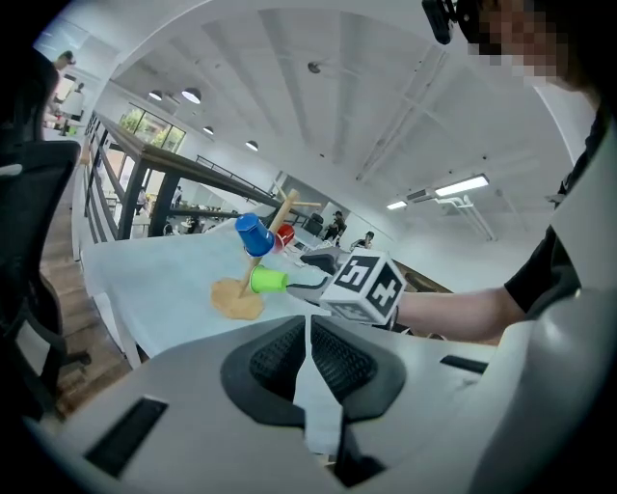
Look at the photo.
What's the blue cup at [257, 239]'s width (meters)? The blue cup at [257, 239]: about 0.052 meters.
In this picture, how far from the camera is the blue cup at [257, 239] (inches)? Estimated at 11.1 inches.
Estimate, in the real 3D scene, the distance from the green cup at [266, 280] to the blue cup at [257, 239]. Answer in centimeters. Somewhere around 11.1 centimeters.
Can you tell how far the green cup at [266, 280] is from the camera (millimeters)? About 337 millimeters.
